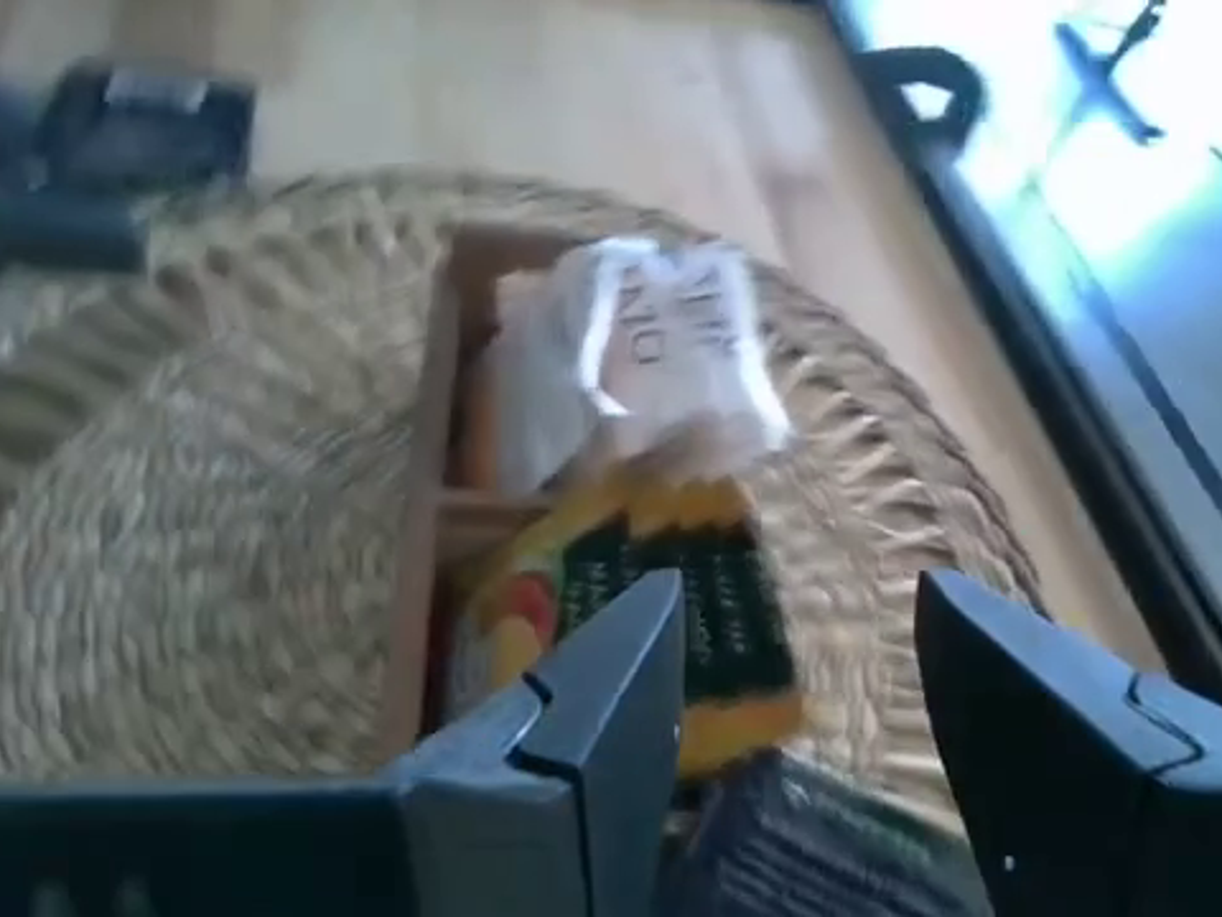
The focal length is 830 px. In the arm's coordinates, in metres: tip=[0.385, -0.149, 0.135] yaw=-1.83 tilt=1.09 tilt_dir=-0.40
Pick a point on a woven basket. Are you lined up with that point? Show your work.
Woven basket: at (156, 449)
Where the gripper would land if lowered straight down: (637, 875)
Offset right in the picture ~ -0.152 m
Offset up in the picture ~ 0.100 m
Picture right, in the arm's axes = (cos(yaw), sin(yaw)) = (cos(-1.83), sin(-1.83)) = (-0.256, -0.967)
Picture up, in the arm's axes = (-sin(yaw), cos(yaw)) = (0.967, -0.256)
Move = offset right * picture right + offset up * picture up = -0.152 * (-0.256, -0.967) + 0.100 * (0.967, -0.256) = (0.136, 0.121) m
Goal = tip + move = (0.385, -0.149) + (0.136, 0.121) = (0.521, -0.028) m
Length of the move = sqrt(0.136**2 + 0.121**2) = 0.182 m
Lined up (within 0.02 m)? 0.182 >= 0.02, so no
